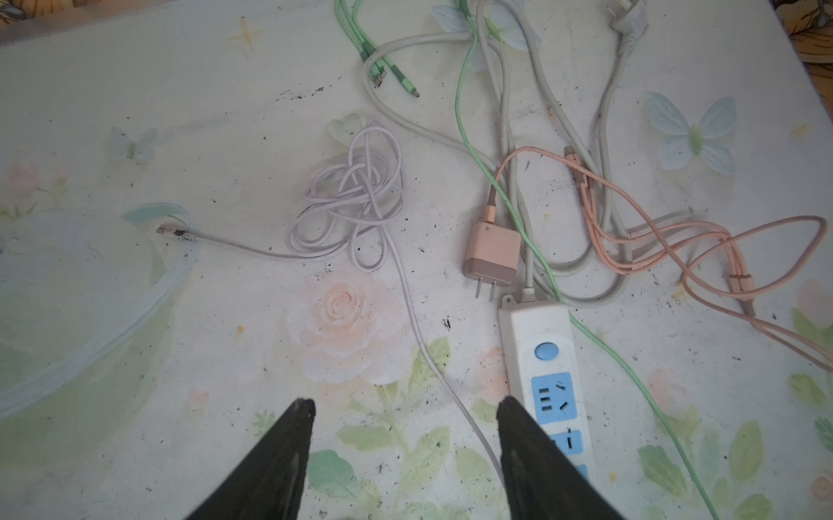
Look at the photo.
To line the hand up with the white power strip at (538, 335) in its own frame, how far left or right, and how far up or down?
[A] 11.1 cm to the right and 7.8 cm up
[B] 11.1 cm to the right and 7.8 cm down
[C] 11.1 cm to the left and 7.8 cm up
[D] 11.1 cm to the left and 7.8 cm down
B
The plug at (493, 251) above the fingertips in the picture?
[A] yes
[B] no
A
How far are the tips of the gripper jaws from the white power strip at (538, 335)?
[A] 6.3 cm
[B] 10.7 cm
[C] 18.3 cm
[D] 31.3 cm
C
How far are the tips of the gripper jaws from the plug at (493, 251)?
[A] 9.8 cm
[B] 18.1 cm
B
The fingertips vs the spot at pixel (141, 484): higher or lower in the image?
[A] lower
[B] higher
B
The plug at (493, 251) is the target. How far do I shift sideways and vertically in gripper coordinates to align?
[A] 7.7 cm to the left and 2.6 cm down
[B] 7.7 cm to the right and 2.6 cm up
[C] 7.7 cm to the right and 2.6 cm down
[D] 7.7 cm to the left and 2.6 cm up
C
